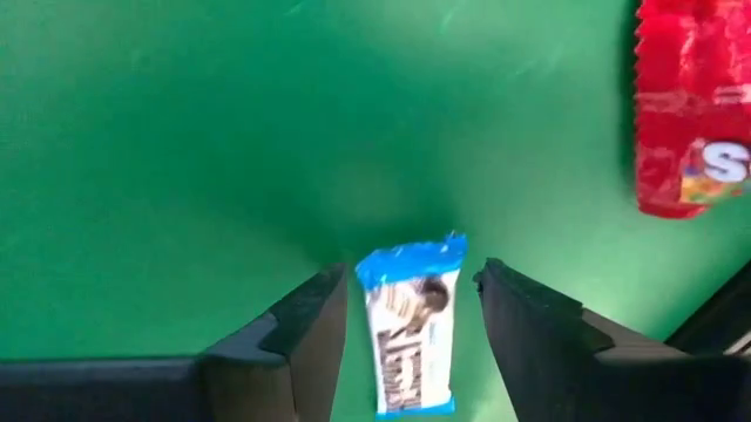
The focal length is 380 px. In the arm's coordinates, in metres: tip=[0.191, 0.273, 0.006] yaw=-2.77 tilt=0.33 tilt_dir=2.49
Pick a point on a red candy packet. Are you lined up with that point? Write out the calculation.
Red candy packet: at (695, 31)
Going straight down, the gripper lands at: (416, 270)
Offset right in the image ~ 0.062 m
Offset up in the image ~ 0.063 m
Image right, in the arm's axes = (cos(yaw), sin(yaw)) = (cos(-2.77), sin(-2.77)) = (-0.932, -0.363)
Image up, in the arm's axes = (-sin(yaw), cos(yaw)) = (0.363, -0.932)
Move = offset right * image right + offset up * image up = 0.062 * (-0.932, -0.363) + 0.063 * (0.363, -0.932) = (-0.035, -0.081) m
Goal = tip + move = (0.191, 0.273) + (-0.035, -0.081) = (0.156, 0.192) m
Length of the move = sqrt((-0.035)**2 + (-0.081)**2) = 0.088 m
Lined up (within 0.02 m)? 0.088 >= 0.02, so no
